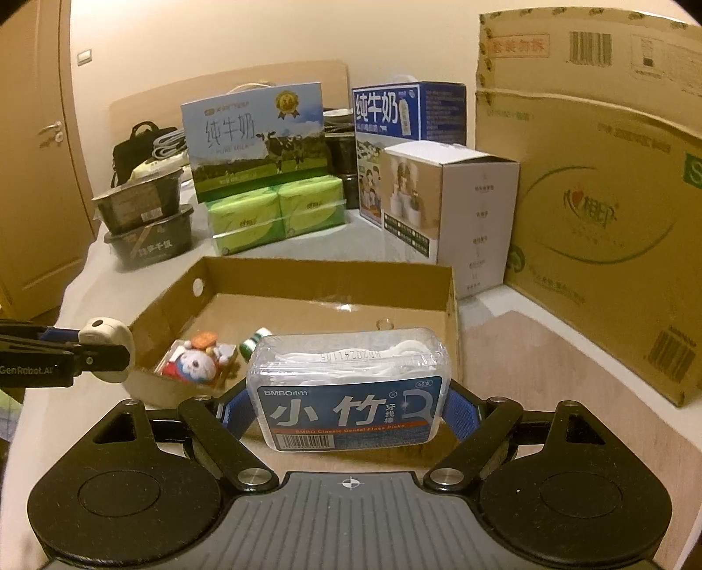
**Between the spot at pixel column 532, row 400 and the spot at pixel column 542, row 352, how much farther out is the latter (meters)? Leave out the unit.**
0.049

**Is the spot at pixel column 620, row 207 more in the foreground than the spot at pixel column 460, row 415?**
no

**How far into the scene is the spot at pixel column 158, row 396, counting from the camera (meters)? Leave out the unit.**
0.262

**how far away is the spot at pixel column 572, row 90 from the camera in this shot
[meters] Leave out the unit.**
0.233

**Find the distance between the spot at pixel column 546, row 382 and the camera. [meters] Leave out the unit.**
0.283

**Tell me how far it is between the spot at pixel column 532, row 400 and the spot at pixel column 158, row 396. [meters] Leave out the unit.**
0.354

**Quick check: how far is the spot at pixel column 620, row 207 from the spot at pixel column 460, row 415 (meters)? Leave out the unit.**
0.303

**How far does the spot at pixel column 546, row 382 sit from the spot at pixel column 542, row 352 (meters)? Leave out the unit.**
0.045

